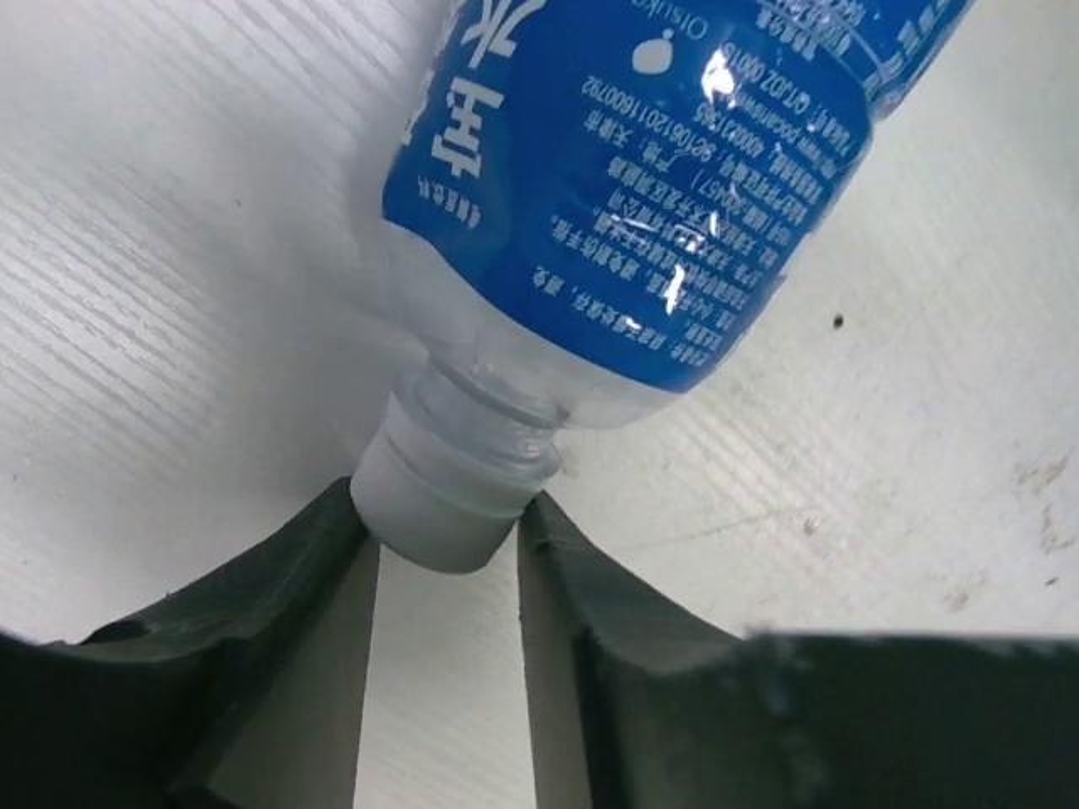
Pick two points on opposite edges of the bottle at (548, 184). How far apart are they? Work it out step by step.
Real size ≈ 5.6 cm
Edge pixels: (420, 97), (750, 322)
Size in pixels = √((750 − 420)² + (322 − 97)²) = 399 px
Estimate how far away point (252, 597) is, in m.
0.09
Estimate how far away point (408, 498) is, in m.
0.12
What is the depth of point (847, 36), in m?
0.08
